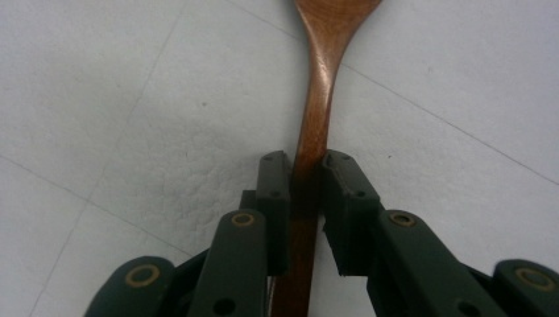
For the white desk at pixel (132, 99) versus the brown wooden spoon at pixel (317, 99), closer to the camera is the brown wooden spoon.
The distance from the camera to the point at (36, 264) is 5 inches.
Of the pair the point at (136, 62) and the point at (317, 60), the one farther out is the point at (136, 62).
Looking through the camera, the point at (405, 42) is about 4 inches away.
